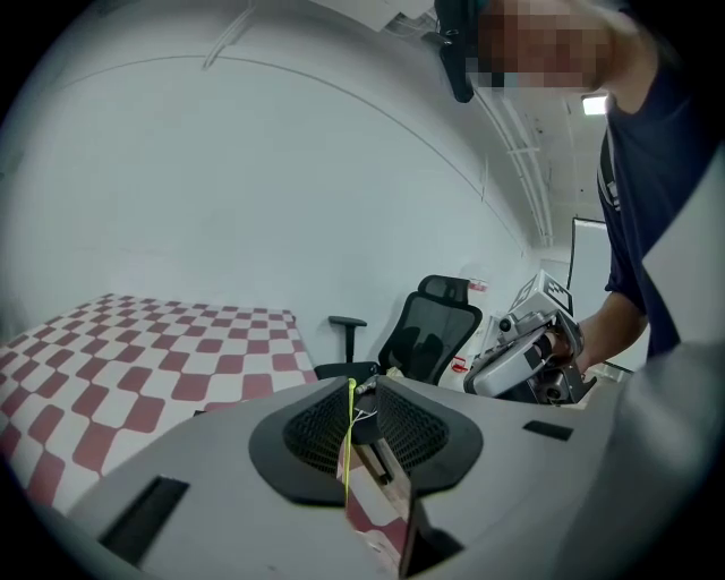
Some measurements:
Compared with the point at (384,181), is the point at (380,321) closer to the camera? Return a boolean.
false
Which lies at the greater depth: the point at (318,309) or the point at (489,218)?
point at (489,218)
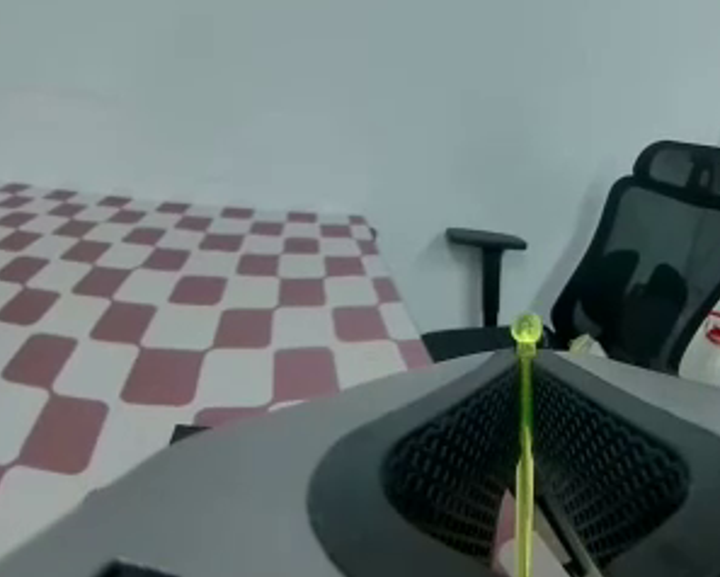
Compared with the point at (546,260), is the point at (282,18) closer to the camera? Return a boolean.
true
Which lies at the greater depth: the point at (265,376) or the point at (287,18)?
point at (287,18)
